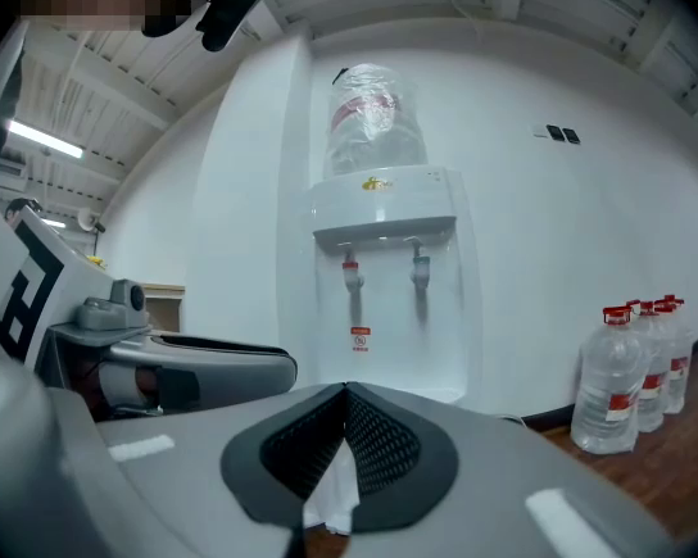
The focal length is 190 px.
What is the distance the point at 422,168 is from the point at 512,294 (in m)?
0.534

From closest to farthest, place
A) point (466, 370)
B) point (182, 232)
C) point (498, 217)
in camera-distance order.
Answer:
1. point (466, 370)
2. point (498, 217)
3. point (182, 232)

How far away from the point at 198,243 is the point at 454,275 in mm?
929

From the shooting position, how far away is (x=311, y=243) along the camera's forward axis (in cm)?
33.3

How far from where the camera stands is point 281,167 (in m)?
0.640

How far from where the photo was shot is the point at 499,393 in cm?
49.3

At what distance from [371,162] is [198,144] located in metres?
1.328

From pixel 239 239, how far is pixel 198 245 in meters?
0.260

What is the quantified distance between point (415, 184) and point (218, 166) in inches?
36.68

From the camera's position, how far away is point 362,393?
91 millimetres

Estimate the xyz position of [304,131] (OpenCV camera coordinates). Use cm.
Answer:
(-21.6, -72.3, 81.7)

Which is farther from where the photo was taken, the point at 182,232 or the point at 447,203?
the point at 182,232

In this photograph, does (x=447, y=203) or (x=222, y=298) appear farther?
(x=222, y=298)

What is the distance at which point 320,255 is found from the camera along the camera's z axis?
1.102 ft

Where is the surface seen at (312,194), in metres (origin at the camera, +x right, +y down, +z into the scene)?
(-0.067, -0.157, 0.341)

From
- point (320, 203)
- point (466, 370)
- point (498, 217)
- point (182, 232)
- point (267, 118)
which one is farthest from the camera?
point (182, 232)

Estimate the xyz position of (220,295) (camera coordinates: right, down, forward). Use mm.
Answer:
(-471, 56, 632)

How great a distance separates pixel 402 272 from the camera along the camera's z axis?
1.043 ft

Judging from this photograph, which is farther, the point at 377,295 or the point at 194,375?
the point at 377,295

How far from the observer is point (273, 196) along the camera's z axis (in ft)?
2.023

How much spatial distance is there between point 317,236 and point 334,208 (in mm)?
57

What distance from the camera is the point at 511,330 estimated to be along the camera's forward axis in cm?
51.4

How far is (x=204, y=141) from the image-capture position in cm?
93.7
